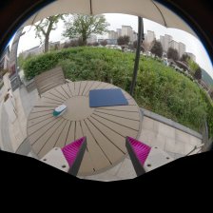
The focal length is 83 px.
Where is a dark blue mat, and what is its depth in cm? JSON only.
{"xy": [109, 97], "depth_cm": 57.5}
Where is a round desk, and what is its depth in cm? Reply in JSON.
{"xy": [90, 128], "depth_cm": 37.8}
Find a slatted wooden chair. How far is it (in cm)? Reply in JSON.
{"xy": [49, 80], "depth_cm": 92.4}
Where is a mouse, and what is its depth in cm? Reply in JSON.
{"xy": [60, 110], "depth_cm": 41.8}
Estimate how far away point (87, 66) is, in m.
2.077
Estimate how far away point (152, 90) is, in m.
1.485
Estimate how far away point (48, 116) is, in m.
0.407
